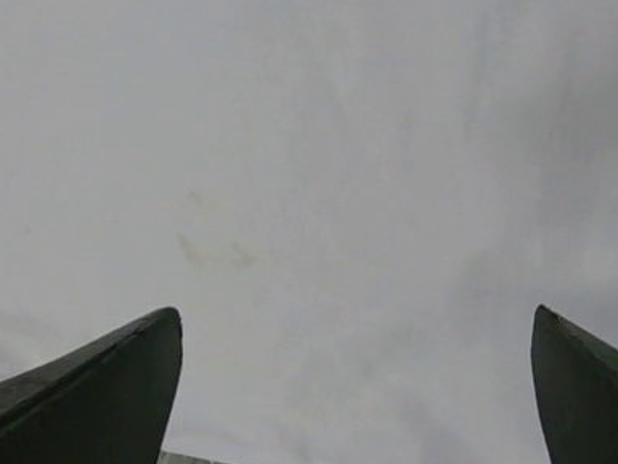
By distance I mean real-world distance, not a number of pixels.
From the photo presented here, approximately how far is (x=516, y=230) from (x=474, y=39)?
0.08 meters

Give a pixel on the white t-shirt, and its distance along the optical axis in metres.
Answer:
[333,106], 0.286 metres

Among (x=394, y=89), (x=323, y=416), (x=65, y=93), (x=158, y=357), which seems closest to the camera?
(x=158, y=357)

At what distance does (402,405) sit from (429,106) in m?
0.13

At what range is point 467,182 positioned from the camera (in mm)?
258

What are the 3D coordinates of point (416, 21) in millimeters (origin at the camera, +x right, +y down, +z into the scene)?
(45, -88, 262)

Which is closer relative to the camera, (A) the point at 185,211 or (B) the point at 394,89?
(B) the point at 394,89

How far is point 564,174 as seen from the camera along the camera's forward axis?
23.9 cm

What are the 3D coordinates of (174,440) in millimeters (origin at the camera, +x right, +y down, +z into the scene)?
(-74, 116, 357)

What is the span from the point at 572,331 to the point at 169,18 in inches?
10.66

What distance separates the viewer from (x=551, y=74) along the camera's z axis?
237 millimetres

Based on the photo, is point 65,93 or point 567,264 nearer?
point 567,264

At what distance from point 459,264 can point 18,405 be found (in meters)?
0.20

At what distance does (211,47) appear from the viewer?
1.032ft

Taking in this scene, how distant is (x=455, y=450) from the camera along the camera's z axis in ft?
0.90

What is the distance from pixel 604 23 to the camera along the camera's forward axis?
0.23 meters

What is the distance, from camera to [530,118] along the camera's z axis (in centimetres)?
24.3

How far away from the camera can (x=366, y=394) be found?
293 mm
